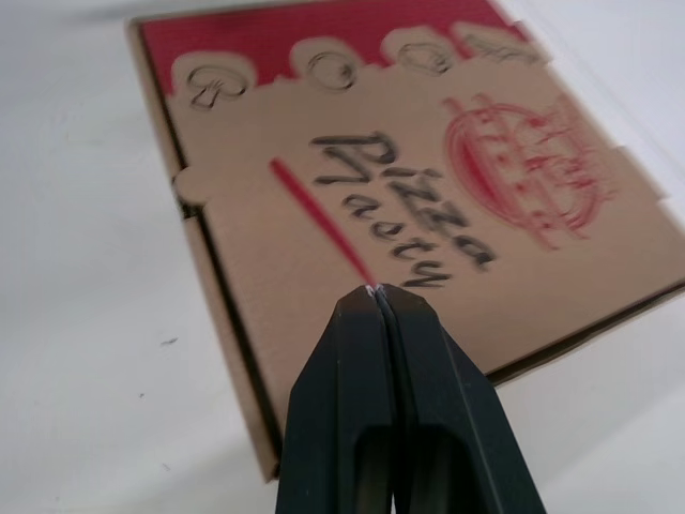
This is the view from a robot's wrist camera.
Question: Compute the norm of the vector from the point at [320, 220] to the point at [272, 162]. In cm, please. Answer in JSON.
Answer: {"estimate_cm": 2.5}

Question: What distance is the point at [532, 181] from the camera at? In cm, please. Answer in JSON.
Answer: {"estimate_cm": 15.3}

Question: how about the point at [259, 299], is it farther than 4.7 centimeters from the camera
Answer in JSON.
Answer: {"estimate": true}

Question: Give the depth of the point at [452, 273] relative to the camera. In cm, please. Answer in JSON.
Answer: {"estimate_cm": 12.8}

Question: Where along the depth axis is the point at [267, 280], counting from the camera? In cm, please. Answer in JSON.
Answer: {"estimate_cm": 11.4}

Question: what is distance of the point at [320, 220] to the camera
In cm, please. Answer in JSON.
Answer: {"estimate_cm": 12.8}

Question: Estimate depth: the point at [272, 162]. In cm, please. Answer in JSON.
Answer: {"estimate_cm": 13.2}

